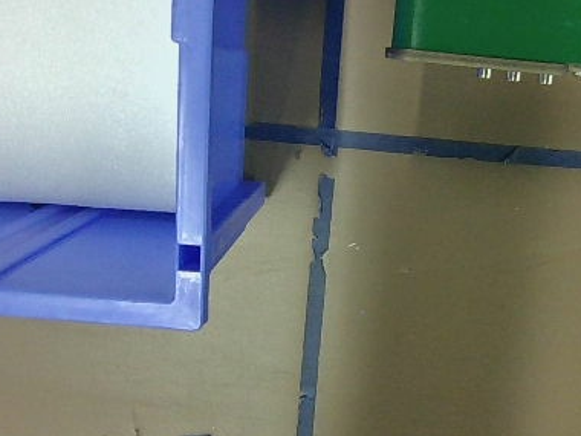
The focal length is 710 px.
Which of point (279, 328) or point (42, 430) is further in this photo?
point (42, 430)

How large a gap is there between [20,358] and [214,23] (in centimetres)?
28.0

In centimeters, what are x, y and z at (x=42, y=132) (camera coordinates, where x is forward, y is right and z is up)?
(38.2, -12.7, 4.5)

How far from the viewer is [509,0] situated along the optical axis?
0.978ft

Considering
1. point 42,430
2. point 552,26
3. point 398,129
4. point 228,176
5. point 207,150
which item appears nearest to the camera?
point 207,150

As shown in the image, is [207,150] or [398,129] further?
[398,129]

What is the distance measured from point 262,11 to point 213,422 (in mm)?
246

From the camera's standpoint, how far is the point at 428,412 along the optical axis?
1.387 ft

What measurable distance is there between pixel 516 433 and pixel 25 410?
29.9 cm

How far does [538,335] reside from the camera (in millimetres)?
402

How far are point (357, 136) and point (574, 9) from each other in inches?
5.40

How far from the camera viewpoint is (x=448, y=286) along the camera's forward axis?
0.403 m

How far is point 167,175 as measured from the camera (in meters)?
0.377

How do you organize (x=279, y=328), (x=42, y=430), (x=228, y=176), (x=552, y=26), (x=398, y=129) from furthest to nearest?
(x=42, y=430)
(x=279, y=328)
(x=398, y=129)
(x=228, y=176)
(x=552, y=26)

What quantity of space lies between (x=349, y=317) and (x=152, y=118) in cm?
15.8

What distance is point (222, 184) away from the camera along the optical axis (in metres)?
0.341

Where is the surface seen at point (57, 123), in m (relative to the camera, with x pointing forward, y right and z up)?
(0.380, -0.119, 0.049)

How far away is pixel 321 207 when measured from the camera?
40.3cm

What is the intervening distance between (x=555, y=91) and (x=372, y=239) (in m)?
0.131

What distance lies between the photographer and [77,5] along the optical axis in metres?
0.367

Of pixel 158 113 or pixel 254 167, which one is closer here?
pixel 158 113

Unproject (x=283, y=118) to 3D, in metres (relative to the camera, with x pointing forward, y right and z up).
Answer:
(0.395, -0.004, 0.055)

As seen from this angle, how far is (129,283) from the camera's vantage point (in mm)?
298
